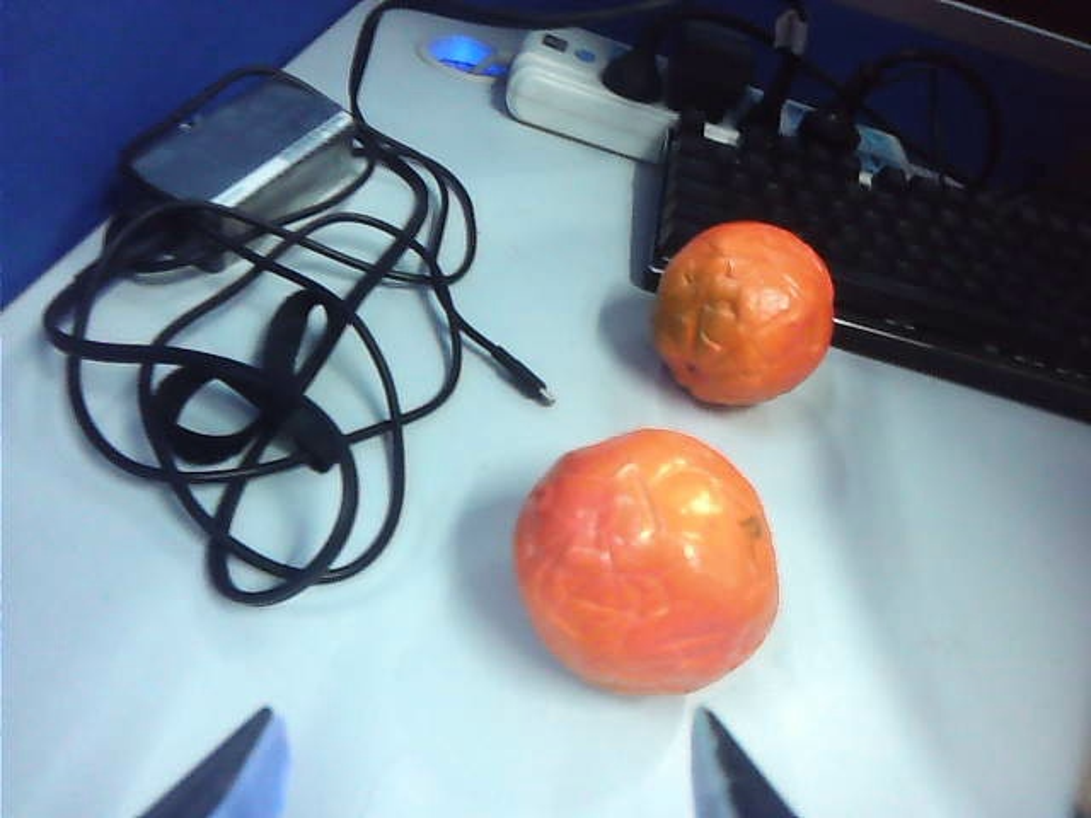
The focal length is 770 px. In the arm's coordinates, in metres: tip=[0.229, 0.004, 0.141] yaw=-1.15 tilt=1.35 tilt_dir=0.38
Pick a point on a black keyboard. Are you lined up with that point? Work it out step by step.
Black keyboard: pixel (888, 258)
Going straight down, the gripper lands: below the image
Offset right in the image: about 0.197 m
Offset up in the image: about 0.312 m
Image right, in the arm's axes = (cos(yaw), sin(yaw)) = (cos(-1.15), sin(-1.15)) = (0.408, -0.913)
Image up, in the arm's axes = (-sin(yaw), cos(yaw)) = (0.913, 0.408)
Move = offset right * image right + offset up * image up = 0.197 * (0.408, -0.913) + 0.312 * (0.913, 0.408) = (0.365, -0.053) m
Target = tip + move = (0.229, 0.004) + (0.365, -0.053) = (0.594, -0.049) m
Length of the move = sqrt(0.365^2 + (-0.053)^2) = 0.369 m
Lined up (within 0.02 m)? 0.369 >= 0.02, so no
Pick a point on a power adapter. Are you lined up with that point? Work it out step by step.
Power adapter: pixel (246, 144)
Going straight down, the gripper lands: below the image
Offset right in the image: about -0.116 m
Offset up in the image: about 0.277 m
Image right, in the arm's axes = (cos(yaw), sin(yaw)) = (cos(-1.15), sin(-1.15)) = (0.408, -0.913)
Image up, in the arm's axes = (-sin(yaw), cos(yaw)) = (0.913, 0.408)
Move = offset right * image right + offset up * image up = -0.116 * (0.408, -0.913) + 0.277 * (0.913, 0.408) = (0.206, 0.219) m
Target = tip + move = (0.229, 0.004) + (0.206, 0.219) = (0.435, 0.223) m
Length of the move = sqrt(0.206^2 + 0.219^2) = 0.301 m
Lined up (within 0.02 m)? 0.301 >= 0.02, so no
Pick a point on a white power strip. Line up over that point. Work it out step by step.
White power strip: pixel (582, 79)
Going straight down, the gripper lands: below the image
Offset right in the image: about 0.030 m
Offset up in the image: about 0.438 m
Image right, in the arm's axes = (cos(yaw), sin(yaw)) = (cos(-1.15), sin(-1.15)) = (0.408, -0.913)
Image up, in the arm's axes = (-sin(yaw), cos(yaw)) = (0.913, 0.408)
Move = offset right * image right + offset up * image up = 0.030 * (0.408, -0.913) + 0.438 * (0.913, 0.408) = (0.412, 0.151) m
Target = tip + move = (0.229, 0.004) + (0.412, 0.151) = (0.641, 0.155) m
Length of the move = sqrt(0.412^2 + 0.151^2) = 0.439 m
Lined up already (within 0.02 m)? 0.439 >= 0.02, so no
